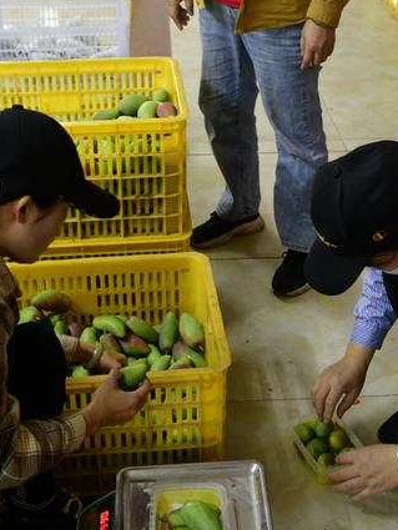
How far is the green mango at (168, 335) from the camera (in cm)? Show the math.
Opposite edges: (169, 312), (167, 353)
True size ≈ 11.4 cm
Size in pixels = √((169 − 167)² + (353 − 312)²) = 41 px
Focal length ≈ 860 px
Distance = focal length × true size / size in pixels = 860 × 11.4 / 41 = 239.1 cm
